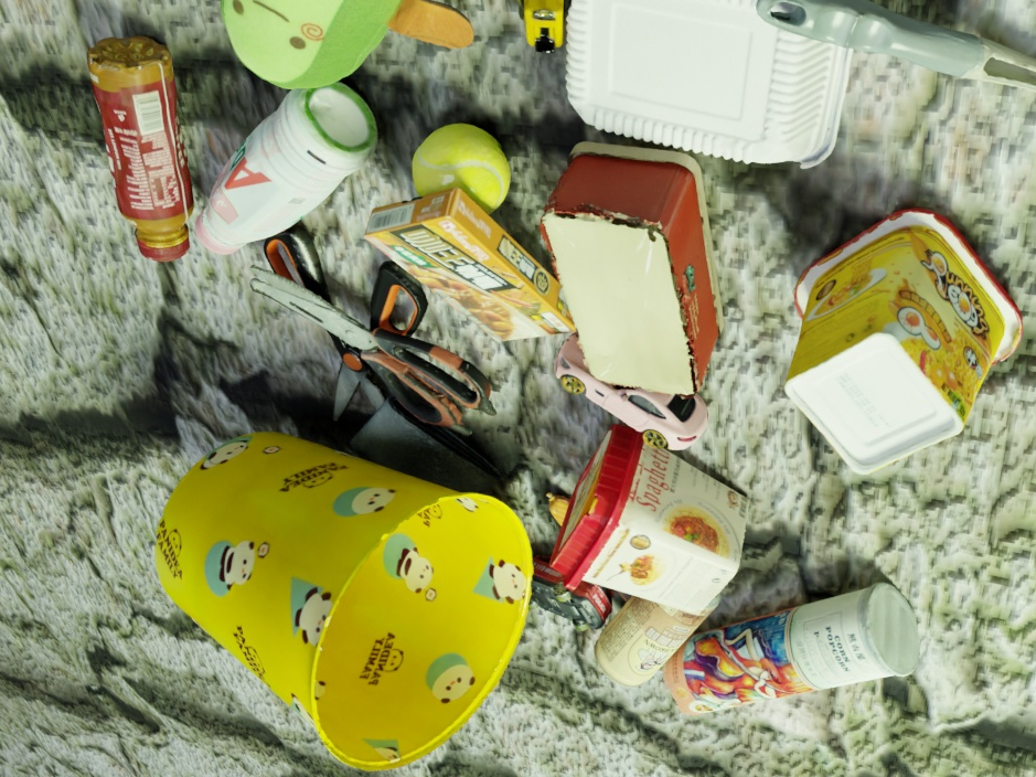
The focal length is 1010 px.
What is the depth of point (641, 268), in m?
0.61
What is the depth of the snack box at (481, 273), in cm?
70.7
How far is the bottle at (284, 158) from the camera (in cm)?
75.5
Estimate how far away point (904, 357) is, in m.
0.54
